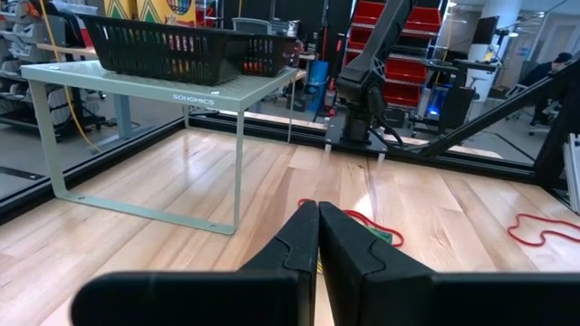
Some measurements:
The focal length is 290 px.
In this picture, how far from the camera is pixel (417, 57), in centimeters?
Its depth is about 349.4 cm.
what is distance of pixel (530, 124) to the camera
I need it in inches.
Its depth is about 143.3 in.
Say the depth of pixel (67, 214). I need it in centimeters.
32.7 cm from the camera.
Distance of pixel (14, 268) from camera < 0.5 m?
yes
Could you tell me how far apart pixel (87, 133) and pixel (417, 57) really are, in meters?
I get 3.556 m.
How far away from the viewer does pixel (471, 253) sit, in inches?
About 13.5 in.
